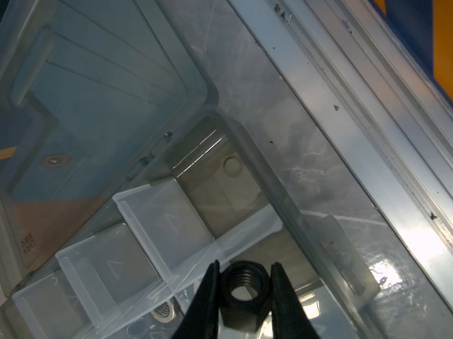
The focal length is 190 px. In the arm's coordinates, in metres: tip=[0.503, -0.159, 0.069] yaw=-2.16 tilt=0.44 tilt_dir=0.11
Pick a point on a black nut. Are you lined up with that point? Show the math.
Black nut: at (243, 313)
Where the gripper would land: (244, 273)
Gap right in the picture ≈ 0.006 m
Gap up in the picture ≈ -0.001 m
Picture right, in the arm's axes = (cos(yaw), sin(yaw)) = (cos(-2.16), sin(-2.16)) = (-0.556, -0.831)
Picture up, in the arm's axes = (-sin(yaw), cos(yaw)) = (0.831, -0.556)
Move = gap right * picture right + gap up * picture up = 0.006 * (-0.556, -0.831) + (-0.001) * (0.831, -0.556) = (-0.004, -0.004) m
Target = tip + move = (0.503, -0.159) + (-0.004, -0.004) = (0.499, -0.163) m
Distance to move = sqrt((-0.004)^2 + (-0.004)^2) = 0.006 m
Lined up (within 0.02 m)? 0.006 < 0.02, so yes
